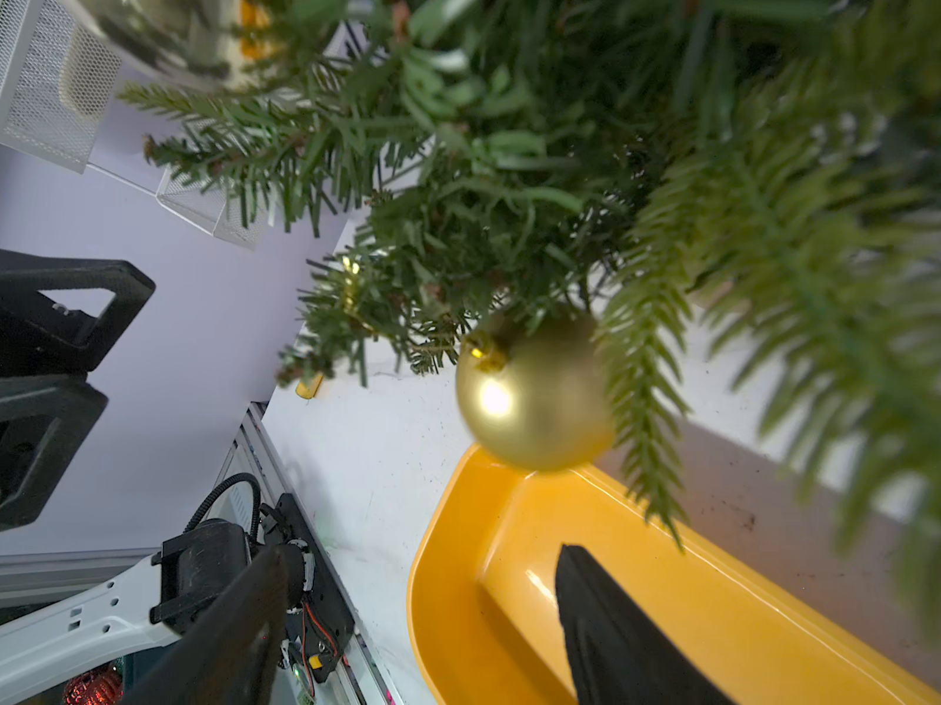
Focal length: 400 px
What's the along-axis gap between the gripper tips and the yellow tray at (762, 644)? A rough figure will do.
0.05 metres
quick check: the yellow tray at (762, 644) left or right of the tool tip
right
